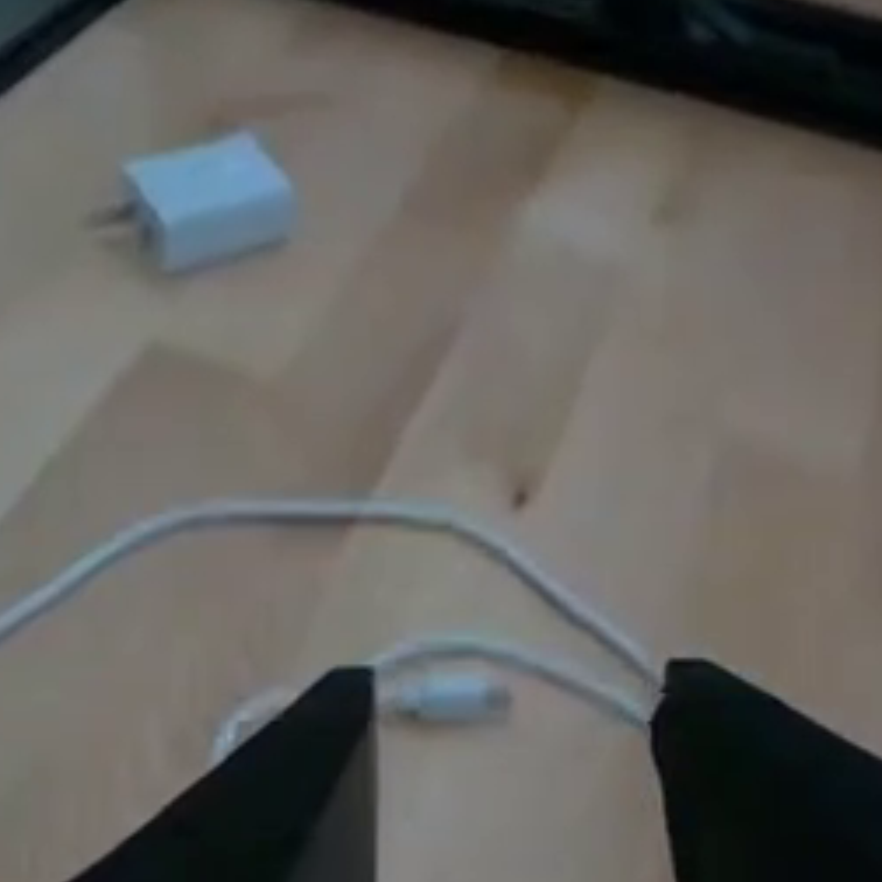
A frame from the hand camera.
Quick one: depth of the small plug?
10.5 inches
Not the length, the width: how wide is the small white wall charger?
2.0 inches
